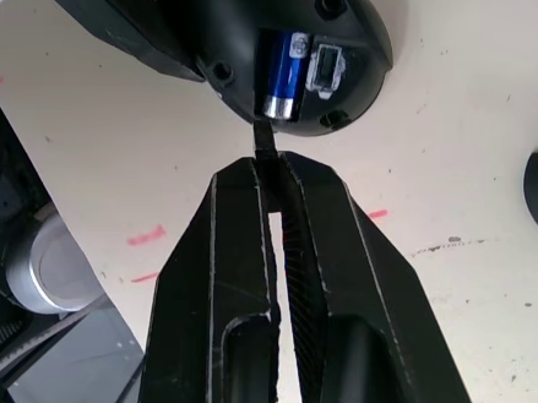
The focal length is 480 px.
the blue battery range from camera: 14.2 cm
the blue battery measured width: 1.0 cm
